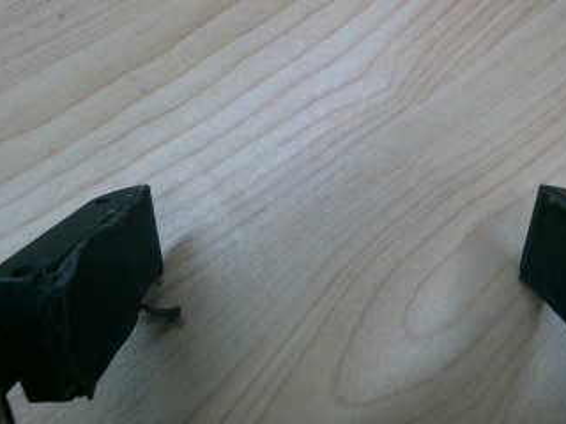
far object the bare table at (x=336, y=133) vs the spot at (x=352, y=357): the bare table at (x=336, y=133)
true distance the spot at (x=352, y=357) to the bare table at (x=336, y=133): 6 cm
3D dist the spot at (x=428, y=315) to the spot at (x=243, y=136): 7 cm
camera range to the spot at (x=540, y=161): 10 cm
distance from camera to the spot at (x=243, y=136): 11 cm
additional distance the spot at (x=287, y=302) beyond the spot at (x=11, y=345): 3 cm
